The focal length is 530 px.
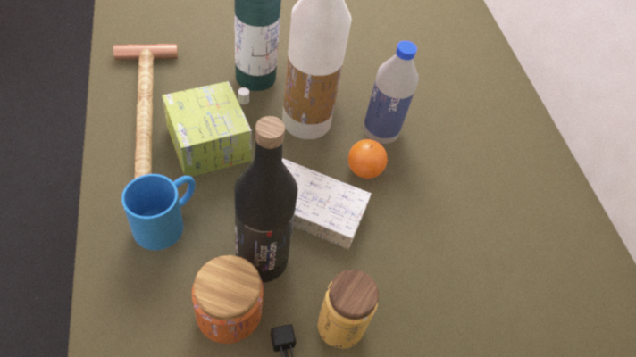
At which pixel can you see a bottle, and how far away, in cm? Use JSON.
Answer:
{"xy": [265, 203], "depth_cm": 61.7}

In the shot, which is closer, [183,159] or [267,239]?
[267,239]

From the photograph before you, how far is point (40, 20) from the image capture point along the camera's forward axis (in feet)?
7.090

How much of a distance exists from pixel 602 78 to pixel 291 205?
61.5 centimetres

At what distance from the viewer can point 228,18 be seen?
3.611 ft

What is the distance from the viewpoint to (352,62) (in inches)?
42.03

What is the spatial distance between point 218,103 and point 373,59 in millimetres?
372

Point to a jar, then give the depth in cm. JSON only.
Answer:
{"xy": [347, 309], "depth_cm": 64.1}

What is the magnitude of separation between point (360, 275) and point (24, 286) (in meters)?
1.251

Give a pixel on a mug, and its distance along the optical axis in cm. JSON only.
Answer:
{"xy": [153, 203], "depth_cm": 80.9}

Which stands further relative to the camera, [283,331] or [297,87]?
[297,87]

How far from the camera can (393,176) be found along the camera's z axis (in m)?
0.913

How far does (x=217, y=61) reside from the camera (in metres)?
1.025

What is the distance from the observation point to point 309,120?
0.899 metres

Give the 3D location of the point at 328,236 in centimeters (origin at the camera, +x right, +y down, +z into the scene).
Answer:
(1.6, 8.9, 81.7)

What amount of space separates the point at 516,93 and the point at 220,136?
0.618m

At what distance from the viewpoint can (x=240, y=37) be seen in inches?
35.40

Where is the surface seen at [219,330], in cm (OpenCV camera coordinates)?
(-12.3, 19.0, 67.8)

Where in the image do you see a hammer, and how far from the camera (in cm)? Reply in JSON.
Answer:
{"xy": [145, 95], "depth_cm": 92.1}

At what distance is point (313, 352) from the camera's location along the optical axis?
2.387ft
